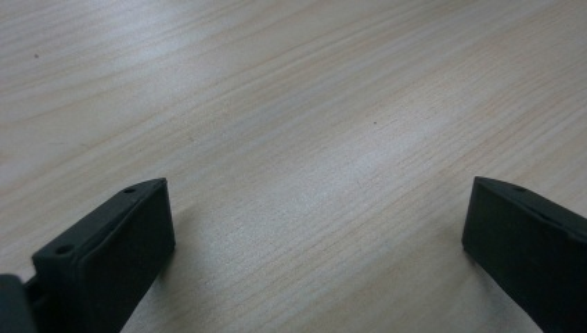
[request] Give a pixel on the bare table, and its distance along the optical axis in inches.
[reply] column 291, row 104, 4.2 inches
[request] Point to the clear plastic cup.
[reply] I can't spot any clear plastic cup.
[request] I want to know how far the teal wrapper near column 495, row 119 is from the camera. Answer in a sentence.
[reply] I'd need a view that shows the teal wrapper, and this one doesn't.
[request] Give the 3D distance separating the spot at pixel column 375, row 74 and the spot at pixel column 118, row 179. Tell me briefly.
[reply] Approximately 3.9 inches.
